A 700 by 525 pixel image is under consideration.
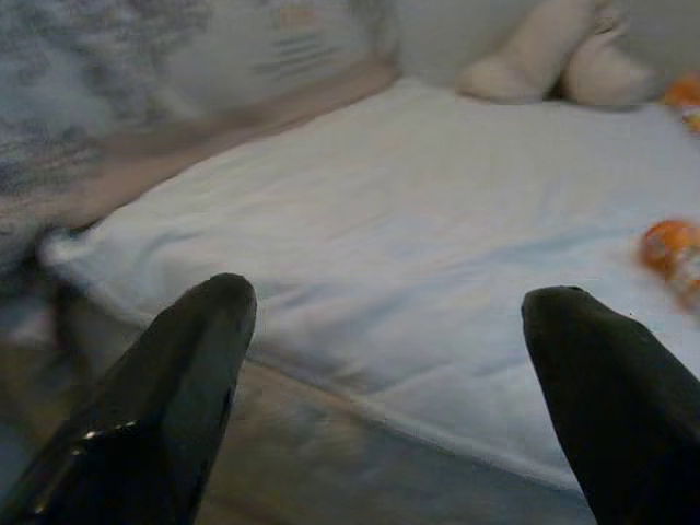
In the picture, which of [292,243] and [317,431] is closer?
[317,431]

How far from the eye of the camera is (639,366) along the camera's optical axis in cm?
6.7

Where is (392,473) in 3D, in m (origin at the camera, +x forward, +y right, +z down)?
(0.434, 0.034, 0.203)

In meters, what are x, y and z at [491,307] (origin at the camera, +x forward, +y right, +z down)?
(0.428, 0.129, 0.042)

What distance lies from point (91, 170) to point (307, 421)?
0.442 meters

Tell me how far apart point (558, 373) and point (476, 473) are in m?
0.351

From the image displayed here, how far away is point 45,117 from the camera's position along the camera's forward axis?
536 mm

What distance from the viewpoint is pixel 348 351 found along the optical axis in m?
0.422

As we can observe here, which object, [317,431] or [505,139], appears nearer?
[317,431]

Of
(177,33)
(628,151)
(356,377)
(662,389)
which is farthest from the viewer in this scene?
(628,151)

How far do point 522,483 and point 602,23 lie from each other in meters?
1.217

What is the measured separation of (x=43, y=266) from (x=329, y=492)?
41.7 centimetres

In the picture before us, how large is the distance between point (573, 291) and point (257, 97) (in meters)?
0.895

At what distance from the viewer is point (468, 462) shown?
38.7 cm

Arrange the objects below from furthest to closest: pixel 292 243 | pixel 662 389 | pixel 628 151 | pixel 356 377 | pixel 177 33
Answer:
1. pixel 628 151
2. pixel 177 33
3. pixel 292 243
4. pixel 356 377
5. pixel 662 389

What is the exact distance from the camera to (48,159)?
541 mm

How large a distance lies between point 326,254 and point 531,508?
0.309 metres

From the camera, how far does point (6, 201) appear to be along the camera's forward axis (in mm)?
493

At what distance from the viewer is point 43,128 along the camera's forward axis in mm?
535

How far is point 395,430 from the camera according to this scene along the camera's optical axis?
0.404 metres

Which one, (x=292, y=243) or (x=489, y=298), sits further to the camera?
(x=292, y=243)

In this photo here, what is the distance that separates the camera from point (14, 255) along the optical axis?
49.3 cm

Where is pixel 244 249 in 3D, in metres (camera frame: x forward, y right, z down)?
(0.507, -0.128, -0.016)
